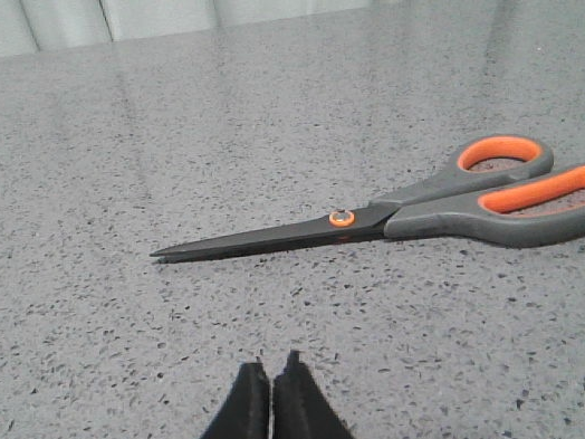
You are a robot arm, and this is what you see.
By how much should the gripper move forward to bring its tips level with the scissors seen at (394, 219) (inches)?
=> 5 inches
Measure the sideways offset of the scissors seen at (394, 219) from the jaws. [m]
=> Right 0.05 metres
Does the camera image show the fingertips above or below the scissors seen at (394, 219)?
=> Below
